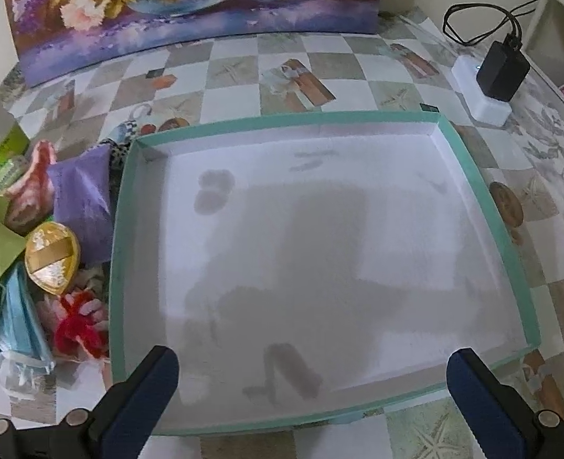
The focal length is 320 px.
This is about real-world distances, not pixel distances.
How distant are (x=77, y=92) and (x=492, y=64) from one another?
54.5 centimetres

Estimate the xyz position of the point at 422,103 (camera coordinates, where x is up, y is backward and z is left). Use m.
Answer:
(0.150, -0.330, -0.159)

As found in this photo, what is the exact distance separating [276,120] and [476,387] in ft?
0.831

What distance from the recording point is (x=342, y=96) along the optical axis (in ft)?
1.079

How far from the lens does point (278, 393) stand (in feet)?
0.618

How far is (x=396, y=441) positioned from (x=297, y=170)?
22.5 cm

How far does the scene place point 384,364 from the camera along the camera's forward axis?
19.6 centimetres

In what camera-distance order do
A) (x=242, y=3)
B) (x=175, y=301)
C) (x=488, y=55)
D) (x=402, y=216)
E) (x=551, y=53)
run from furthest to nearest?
(x=551, y=53), (x=242, y=3), (x=488, y=55), (x=402, y=216), (x=175, y=301)

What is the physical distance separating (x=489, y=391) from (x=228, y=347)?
16.9 centimetres

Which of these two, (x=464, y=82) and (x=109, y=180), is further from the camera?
(x=464, y=82)

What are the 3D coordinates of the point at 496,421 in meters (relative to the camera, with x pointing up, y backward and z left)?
(-0.050, -0.060, -0.056)

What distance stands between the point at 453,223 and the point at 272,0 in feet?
1.263

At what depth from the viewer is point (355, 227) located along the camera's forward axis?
247 mm

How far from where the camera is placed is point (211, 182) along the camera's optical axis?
0.882 ft

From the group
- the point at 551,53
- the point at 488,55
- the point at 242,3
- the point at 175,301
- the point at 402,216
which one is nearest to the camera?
the point at 175,301

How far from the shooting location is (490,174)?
28.4 centimetres

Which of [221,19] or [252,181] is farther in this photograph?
[221,19]

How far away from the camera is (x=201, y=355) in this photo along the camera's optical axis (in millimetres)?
200

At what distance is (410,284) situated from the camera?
0.223 m

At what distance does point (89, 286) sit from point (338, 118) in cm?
25.1

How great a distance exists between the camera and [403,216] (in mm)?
252

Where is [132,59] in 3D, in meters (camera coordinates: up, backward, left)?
(0.255, -0.395, 0.225)

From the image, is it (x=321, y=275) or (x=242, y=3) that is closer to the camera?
(x=321, y=275)
